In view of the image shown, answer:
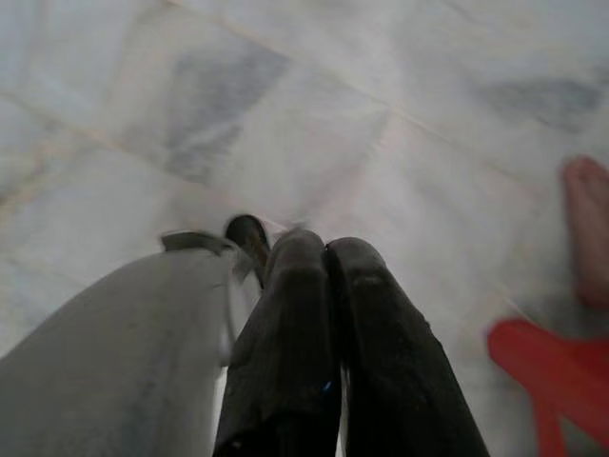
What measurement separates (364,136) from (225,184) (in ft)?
0.780

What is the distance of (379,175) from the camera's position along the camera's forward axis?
0.620m

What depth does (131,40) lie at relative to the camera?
603mm

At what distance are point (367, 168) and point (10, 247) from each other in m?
0.599

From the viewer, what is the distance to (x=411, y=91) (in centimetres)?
61.1

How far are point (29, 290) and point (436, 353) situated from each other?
0.749 m

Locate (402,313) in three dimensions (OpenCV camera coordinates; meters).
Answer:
(0.017, 0.015, 0.065)

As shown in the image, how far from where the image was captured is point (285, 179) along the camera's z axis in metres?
0.618

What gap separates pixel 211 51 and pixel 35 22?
0.925 ft

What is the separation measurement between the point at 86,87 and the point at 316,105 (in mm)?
369

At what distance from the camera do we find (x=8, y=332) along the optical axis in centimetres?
63.8

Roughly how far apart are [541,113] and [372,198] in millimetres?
307

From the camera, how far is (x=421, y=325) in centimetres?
6.5

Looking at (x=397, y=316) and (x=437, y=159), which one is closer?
(x=397, y=316)

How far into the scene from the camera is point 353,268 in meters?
0.075

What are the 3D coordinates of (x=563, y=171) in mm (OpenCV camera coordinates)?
(427, -89, 625)

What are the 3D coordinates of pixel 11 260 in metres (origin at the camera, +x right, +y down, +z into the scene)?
(-0.482, 0.056, 0.629)

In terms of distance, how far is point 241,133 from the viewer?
61.2cm

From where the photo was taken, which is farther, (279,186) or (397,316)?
(279,186)

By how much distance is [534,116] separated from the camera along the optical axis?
616 millimetres

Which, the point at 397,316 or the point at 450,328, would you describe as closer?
the point at 397,316
